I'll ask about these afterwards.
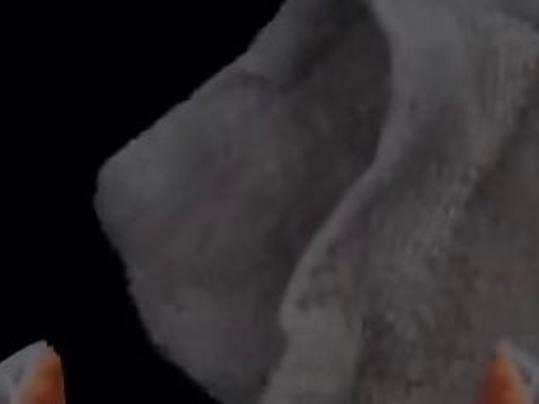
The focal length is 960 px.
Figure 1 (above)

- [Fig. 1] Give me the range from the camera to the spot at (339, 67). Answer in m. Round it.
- 0.18m
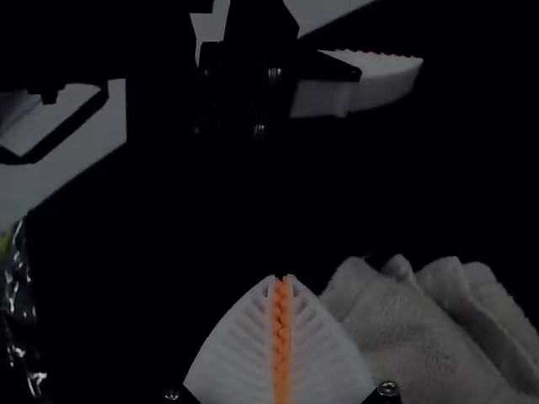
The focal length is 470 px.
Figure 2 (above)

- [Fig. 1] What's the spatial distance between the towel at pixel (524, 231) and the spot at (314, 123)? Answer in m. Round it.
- 0.04m
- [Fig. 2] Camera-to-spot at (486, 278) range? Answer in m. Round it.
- 0.19m
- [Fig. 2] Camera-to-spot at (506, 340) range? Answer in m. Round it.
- 0.16m
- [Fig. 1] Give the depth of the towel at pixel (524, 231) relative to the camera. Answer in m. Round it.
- 0.17m
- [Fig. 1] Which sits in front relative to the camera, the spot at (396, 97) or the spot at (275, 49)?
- the spot at (396, 97)
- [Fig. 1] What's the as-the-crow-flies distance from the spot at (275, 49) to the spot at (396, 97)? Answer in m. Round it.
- 0.04m
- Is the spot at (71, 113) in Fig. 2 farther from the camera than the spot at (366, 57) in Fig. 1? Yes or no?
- yes
